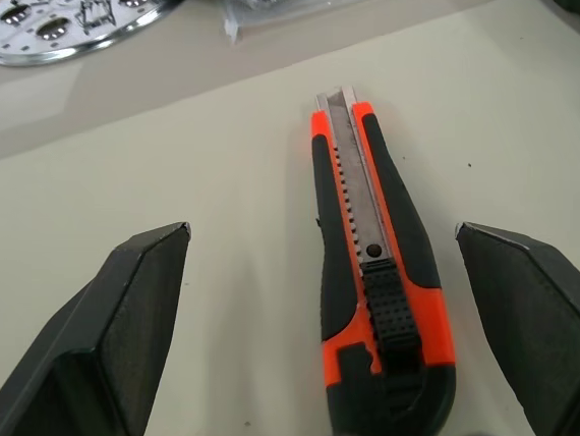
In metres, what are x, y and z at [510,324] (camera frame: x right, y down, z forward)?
(0.044, 0.021, 0.080)

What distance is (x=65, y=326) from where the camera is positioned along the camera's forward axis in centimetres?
6.2

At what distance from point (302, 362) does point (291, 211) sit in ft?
0.212

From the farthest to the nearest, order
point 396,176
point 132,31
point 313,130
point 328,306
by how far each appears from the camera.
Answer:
point 132,31, point 313,130, point 396,176, point 328,306

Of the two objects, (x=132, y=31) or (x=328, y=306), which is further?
(x=132, y=31)

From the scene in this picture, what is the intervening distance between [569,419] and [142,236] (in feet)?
0.283

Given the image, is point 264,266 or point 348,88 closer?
point 264,266

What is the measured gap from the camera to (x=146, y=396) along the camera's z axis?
73 mm

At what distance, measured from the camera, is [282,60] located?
248 millimetres

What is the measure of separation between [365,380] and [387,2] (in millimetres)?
239

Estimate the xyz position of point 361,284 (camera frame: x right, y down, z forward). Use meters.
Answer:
(0.023, 0.021, 0.127)

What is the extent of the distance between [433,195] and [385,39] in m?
0.119

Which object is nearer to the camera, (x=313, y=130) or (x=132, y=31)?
(x=313, y=130)

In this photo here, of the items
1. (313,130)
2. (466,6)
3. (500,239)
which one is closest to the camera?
(500,239)

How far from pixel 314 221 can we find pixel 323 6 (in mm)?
181

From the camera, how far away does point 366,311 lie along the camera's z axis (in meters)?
0.122

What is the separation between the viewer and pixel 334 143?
6.80 inches

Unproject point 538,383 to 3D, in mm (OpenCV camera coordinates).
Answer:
(45, 30, 71)

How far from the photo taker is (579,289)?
6.6 centimetres

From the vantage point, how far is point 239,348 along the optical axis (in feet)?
0.465

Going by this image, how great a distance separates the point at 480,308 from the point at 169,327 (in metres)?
0.071

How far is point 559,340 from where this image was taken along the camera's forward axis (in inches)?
2.59

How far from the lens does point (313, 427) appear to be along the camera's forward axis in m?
0.124
